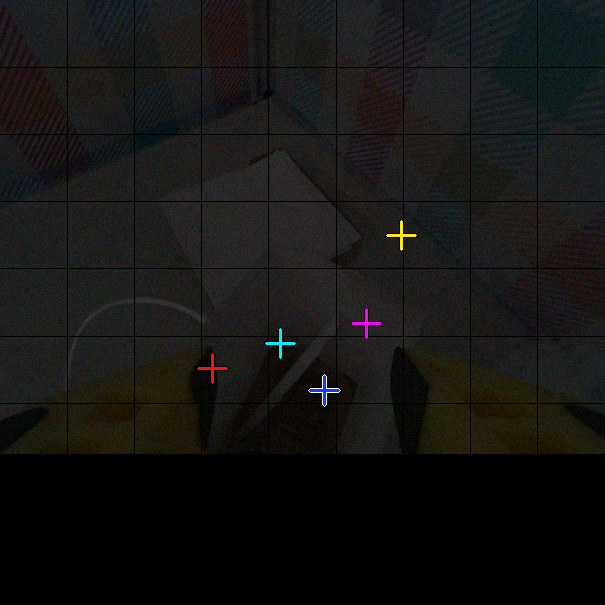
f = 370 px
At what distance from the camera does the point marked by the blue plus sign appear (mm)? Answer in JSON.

{"value_mm": 436}

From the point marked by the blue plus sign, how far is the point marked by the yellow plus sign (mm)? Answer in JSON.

{"value_mm": 271}

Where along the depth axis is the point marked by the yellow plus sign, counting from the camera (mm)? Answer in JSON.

{"value_mm": 590}

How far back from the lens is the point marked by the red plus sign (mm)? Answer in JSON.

{"value_mm": 92}

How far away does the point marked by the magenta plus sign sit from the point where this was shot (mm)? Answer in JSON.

{"value_mm": 293}

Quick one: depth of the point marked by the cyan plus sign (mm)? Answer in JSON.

{"value_mm": 430}

